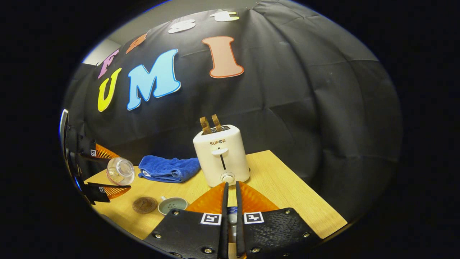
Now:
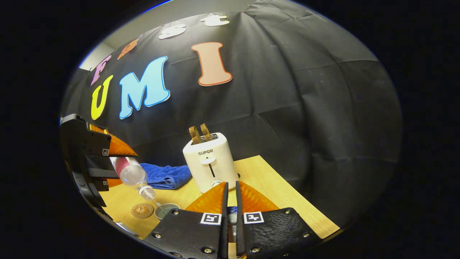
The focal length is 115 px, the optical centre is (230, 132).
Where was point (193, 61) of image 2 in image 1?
[204, 54]
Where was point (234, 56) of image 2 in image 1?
[244, 50]
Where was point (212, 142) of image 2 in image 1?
[224, 132]
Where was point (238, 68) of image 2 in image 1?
[249, 62]
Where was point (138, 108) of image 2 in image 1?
[147, 99]
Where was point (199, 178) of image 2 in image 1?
[209, 171]
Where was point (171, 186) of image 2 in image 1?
[178, 179]
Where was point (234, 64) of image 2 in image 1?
[245, 58]
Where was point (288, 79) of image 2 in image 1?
[300, 74]
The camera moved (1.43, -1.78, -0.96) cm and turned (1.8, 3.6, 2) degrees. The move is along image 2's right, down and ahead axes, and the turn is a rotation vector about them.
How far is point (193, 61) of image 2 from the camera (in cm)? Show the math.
Same point in image 1: (204, 54)
Lens distortion: too large to triangulate
Estimated depth ≈ 43.4 cm
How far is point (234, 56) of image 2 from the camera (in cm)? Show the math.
Same point in image 1: (244, 50)
Lens distortion: too large to triangulate
Estimated depth ≈ 46.8 cm
